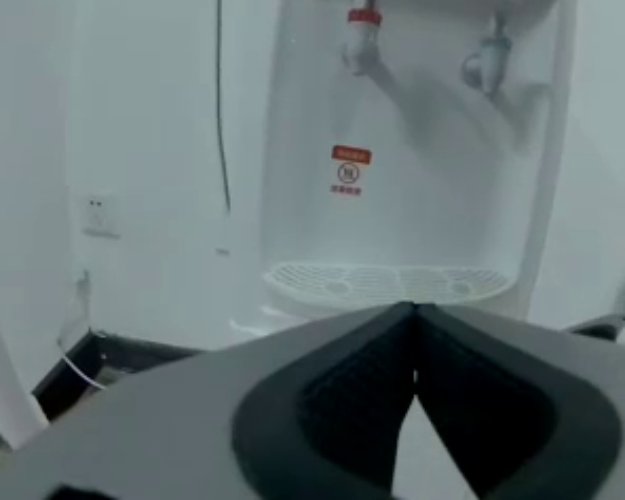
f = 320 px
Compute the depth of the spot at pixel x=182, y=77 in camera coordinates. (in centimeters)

47.3 centimeters

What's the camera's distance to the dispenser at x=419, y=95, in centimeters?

24.5 centimeters

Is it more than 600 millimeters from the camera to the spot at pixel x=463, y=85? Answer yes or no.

no

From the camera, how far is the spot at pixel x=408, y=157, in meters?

0.268 meters

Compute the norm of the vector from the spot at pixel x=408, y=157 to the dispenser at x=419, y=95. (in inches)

2.3 inches

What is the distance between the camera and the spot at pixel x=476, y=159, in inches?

10.3 inches

